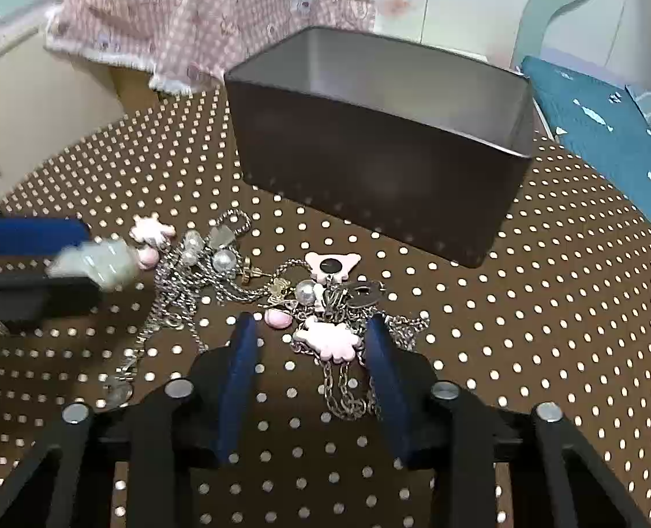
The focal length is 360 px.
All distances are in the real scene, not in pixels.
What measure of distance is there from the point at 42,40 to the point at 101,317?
0.878 metres

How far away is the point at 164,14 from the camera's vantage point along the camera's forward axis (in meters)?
0.595

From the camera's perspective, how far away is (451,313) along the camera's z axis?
15.2 centimetres

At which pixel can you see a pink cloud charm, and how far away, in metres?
[331,339], 0.135 metres

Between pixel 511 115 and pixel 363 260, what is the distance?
0.418 feet

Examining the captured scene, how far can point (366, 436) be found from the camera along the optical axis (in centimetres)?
12.2

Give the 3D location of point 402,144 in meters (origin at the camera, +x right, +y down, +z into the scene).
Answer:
(0.031, -0.046, 0.132)

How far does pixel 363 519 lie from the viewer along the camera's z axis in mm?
102

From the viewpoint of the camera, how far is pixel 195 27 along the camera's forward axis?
0.559m

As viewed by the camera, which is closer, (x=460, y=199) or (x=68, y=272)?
(x=68, y=272)

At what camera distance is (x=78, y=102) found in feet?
2.365

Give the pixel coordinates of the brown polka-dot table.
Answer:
(571, 320)

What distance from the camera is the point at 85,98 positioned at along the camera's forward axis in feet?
2.422

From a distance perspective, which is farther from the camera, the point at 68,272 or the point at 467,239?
the point at 467,239

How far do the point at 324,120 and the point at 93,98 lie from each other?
0.988 metres

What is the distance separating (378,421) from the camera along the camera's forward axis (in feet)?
0.410

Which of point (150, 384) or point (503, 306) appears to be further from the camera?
point (503, 306)

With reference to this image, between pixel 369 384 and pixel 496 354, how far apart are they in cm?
5.8

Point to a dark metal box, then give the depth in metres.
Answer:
(380, 142), 0.136 metres

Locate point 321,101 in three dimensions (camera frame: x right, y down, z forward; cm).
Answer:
(-0.1, -6.6, 13.4)
